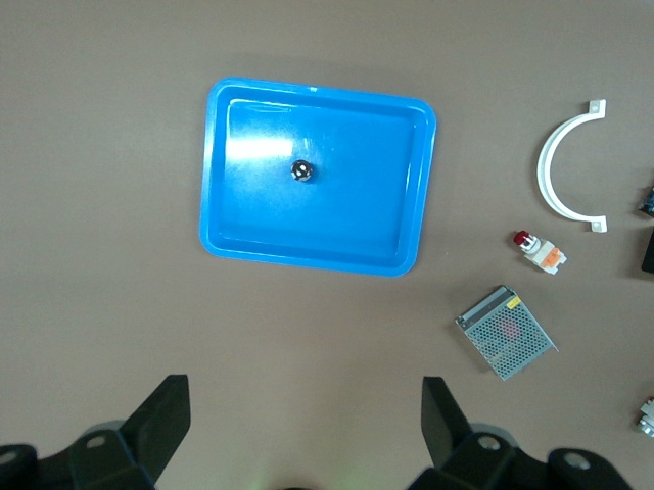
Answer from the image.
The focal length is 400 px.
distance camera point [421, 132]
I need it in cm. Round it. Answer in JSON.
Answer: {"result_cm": 58}
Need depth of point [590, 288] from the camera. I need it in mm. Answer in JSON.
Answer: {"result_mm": 647}
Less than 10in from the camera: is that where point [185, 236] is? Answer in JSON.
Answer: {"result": false}
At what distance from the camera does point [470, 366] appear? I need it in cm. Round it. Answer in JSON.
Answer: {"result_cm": 67}
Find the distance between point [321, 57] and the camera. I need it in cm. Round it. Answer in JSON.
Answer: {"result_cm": 58}
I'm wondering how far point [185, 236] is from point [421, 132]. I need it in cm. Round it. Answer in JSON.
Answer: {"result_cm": 40}
